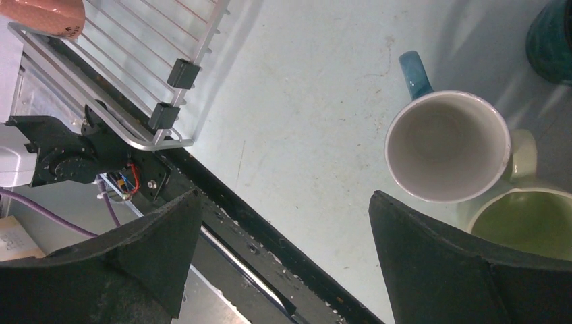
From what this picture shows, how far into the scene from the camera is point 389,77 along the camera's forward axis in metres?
0.309

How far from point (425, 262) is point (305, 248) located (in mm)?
307

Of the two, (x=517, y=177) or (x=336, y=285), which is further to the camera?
(x=336, y=285)

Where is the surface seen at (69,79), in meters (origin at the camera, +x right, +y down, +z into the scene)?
(-0.392, -0.148, 0.515)

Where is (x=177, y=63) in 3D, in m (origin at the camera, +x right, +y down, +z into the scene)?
(-0.120, -0.107, 0.313)

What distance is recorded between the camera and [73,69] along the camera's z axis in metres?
0.517

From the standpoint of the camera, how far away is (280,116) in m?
0.367

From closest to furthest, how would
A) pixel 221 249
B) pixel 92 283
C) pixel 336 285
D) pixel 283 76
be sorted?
pixel 92 283
pixel 283 76
pixel 336 285
pixel 221 249

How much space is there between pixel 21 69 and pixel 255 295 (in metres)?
0.620

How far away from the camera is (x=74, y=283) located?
5.9 cm

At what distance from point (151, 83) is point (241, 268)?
312mm

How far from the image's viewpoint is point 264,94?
37.0cm

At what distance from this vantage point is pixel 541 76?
25.7cm

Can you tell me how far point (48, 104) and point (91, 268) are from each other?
2.127 ft

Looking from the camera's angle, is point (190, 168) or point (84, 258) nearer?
point (84, 258)

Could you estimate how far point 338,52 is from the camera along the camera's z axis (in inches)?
12.82

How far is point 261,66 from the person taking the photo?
36.6 centimetres
